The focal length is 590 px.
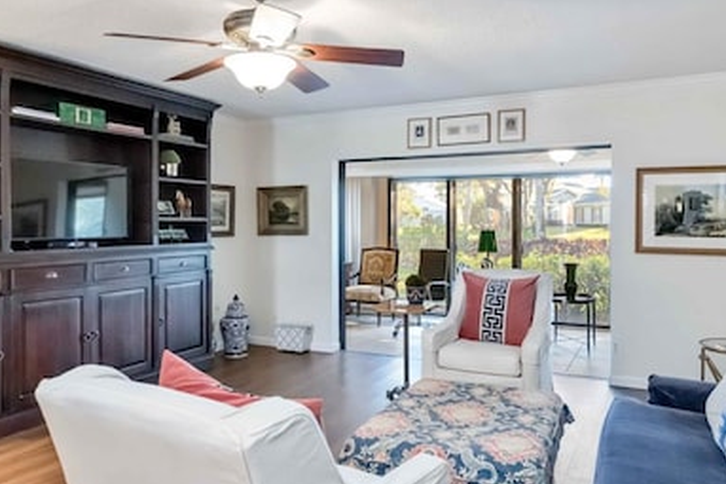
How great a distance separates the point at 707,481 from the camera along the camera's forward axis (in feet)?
6.65

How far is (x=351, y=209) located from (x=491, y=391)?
6.03m

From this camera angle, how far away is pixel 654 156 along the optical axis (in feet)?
15.1

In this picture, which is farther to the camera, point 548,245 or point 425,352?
point 548,245

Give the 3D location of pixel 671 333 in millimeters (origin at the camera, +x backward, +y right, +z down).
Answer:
(-4569, 2415, 710)

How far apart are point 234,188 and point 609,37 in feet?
12.8

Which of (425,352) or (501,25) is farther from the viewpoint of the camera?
(425,352)

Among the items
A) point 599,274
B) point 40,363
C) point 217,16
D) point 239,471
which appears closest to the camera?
point 239,471

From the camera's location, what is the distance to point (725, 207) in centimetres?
437

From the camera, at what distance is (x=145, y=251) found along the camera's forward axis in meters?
4.60

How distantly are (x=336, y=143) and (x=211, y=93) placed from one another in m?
1.40

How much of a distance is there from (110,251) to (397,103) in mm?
2745

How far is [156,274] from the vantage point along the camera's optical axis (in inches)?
186

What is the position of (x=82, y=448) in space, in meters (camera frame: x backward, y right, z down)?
(-1.51, -0.71, 0.52)

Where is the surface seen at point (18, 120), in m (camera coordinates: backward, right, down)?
(-3.98, -2.32, -0.82)

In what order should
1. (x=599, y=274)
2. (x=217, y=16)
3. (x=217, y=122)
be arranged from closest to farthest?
(x=217, y=16)
(x=217, y=122)
(x=599, y=274)

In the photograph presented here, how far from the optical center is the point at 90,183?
4.38 meters

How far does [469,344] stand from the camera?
3910 millimetres

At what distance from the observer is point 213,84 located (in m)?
4.68

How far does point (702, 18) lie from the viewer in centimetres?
315

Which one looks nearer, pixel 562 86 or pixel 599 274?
pixel 562 86

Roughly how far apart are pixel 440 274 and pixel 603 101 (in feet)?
12.5

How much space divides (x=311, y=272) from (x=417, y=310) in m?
1.55
